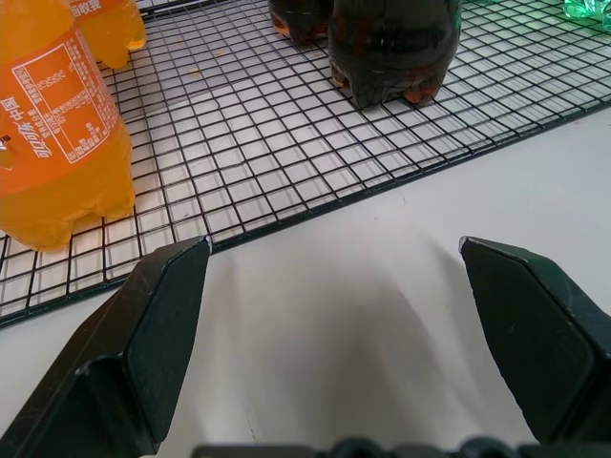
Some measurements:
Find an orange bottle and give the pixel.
x=57, y=143
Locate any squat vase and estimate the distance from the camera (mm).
Squat vase not visible.
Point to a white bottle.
Not in frame.
